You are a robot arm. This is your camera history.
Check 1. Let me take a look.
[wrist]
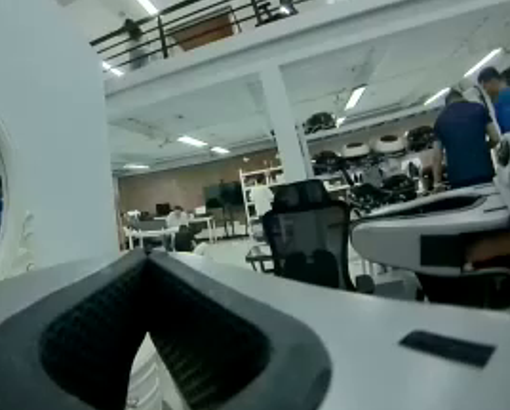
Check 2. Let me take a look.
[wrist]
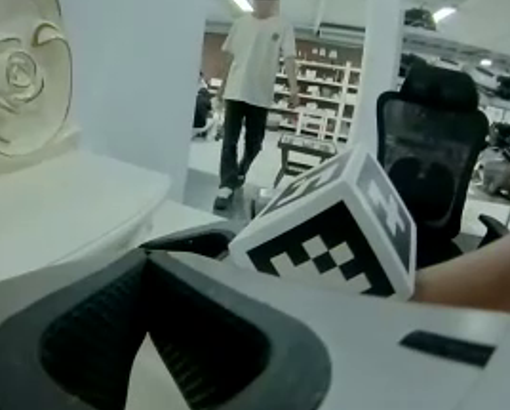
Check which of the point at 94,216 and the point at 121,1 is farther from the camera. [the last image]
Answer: the point at 121,1
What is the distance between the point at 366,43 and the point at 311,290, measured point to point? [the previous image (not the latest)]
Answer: roughly 3.59 m
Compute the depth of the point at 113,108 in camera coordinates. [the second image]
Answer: roughly 0.37 m
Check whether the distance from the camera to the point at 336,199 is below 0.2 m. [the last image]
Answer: yes
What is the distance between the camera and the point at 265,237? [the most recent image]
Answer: roughly 0.14 m
